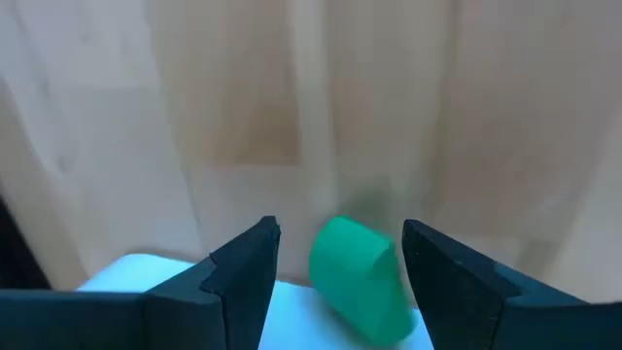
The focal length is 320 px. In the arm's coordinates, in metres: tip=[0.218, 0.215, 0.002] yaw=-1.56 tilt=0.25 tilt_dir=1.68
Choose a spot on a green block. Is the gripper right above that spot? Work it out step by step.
Green block: pixel (355, 277)
Going straight down, the gripper lands at: (344, 227)
Error right in the picture ≈ 0.006 m
Error up in the picture ≈ -0.012 m
Picture right, in the arm's axes = (cos(yaw), sin(yaw)) = (cos(-1.56), sin(-1.56)) = (0.011, -1.000)
Picture up, in the arm's axes = (-sin(yaw), cos(yaw)) = (1.000, 0.011)
Move = error right × picture right + error up × picture up = 0.006 × (0.011, -1.000) + (-0.012) × (1.000, 0.011) = (-0.012, -0.006) m
New position = tip + move = (0.218, 0.215) + (-0.012, -0.006) = (0.206, 0.209) m
Distance to move = √((-0.012)² + (-0.006)²) = 0.013 m
Lined up (within 0.02 m)? 0.013 < 0.02, so yes
